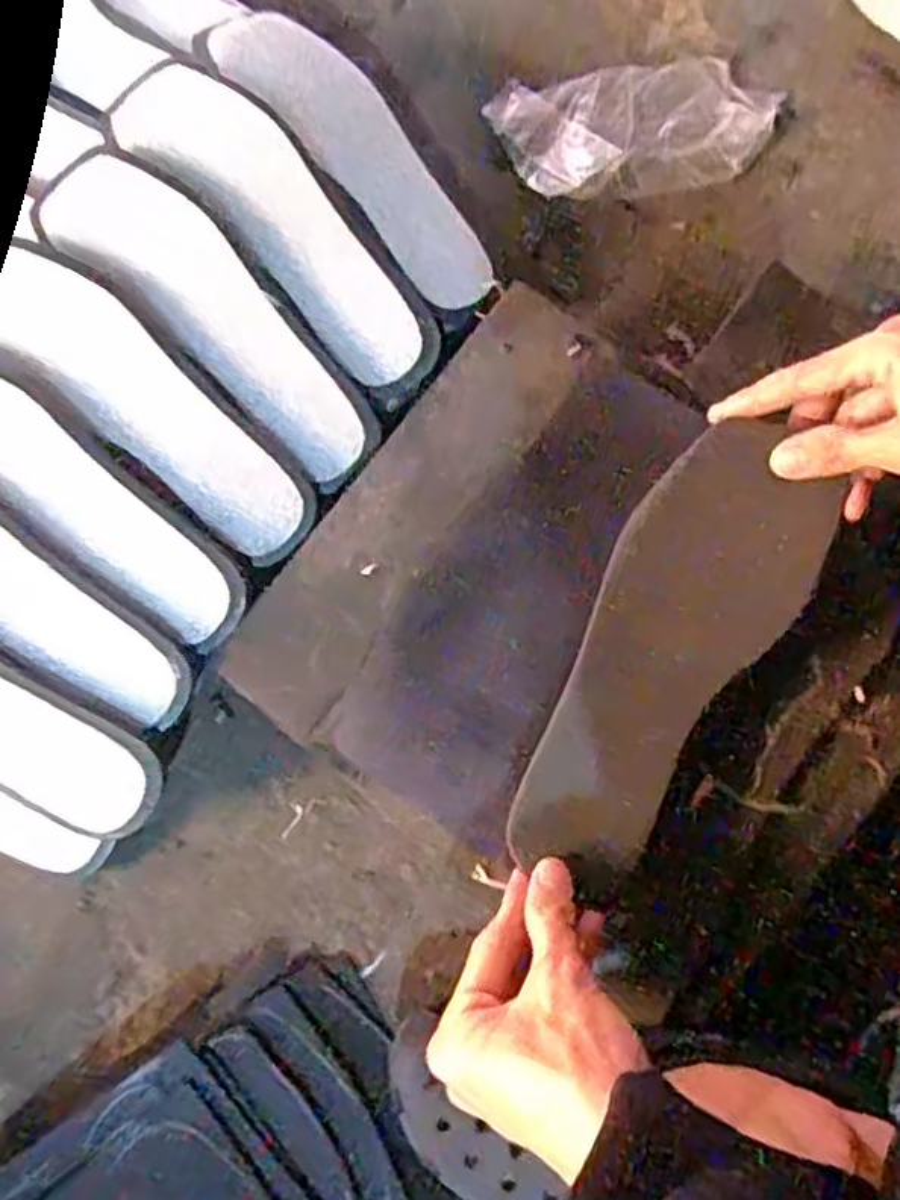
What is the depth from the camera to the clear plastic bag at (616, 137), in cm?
62.4
